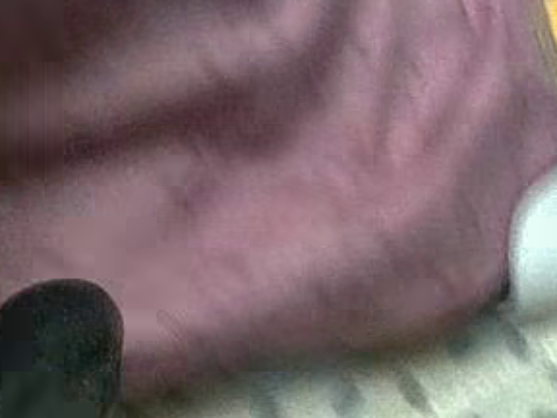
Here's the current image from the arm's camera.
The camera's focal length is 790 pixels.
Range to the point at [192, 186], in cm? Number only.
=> 11.5
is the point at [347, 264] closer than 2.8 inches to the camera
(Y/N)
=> N
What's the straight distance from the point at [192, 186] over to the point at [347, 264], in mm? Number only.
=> 26
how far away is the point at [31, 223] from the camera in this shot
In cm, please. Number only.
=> 10.7
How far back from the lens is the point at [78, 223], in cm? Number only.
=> 11.0
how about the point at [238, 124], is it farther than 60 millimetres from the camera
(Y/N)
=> Y
